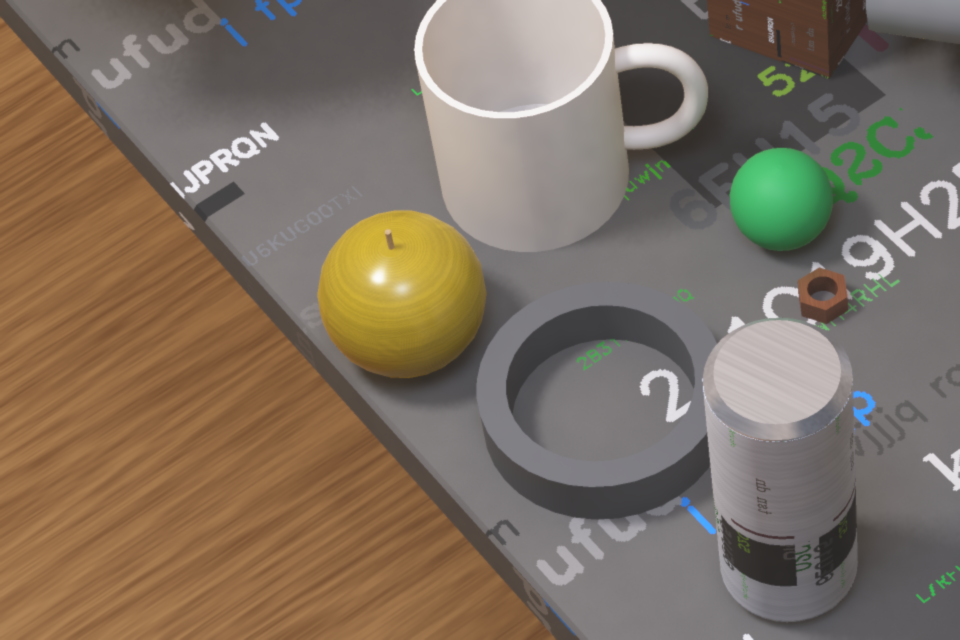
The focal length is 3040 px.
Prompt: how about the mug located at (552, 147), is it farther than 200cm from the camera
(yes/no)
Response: no

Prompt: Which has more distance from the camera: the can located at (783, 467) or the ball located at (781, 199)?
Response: ball

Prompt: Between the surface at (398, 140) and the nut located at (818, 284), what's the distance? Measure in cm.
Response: 20

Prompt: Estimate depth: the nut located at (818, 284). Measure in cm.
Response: 125

